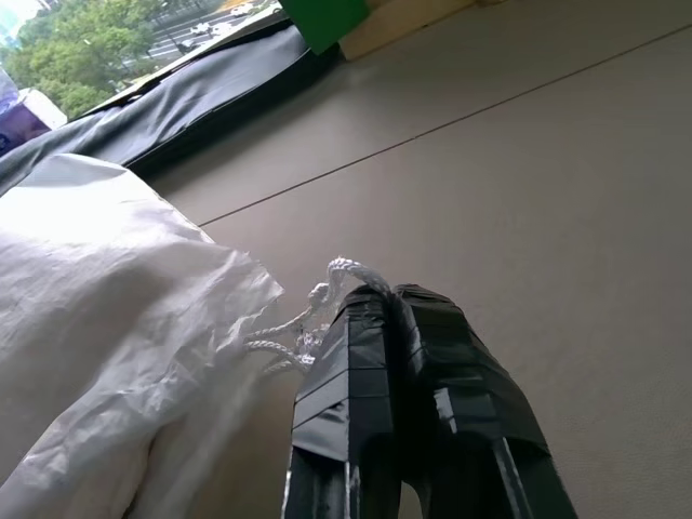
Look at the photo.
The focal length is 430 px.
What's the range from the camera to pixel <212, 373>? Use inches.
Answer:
Estimated at 4.2 inches.
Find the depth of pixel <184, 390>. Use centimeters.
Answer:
Around 10.1 centimeters.
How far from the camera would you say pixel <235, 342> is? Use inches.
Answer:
The depth is 4.3 inches.
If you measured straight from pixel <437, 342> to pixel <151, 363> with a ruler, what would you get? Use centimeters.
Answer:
Approximately 7.8 centimeters.
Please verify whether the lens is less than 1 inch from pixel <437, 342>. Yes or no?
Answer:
no
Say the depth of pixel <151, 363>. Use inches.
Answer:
4.2 inches or so.
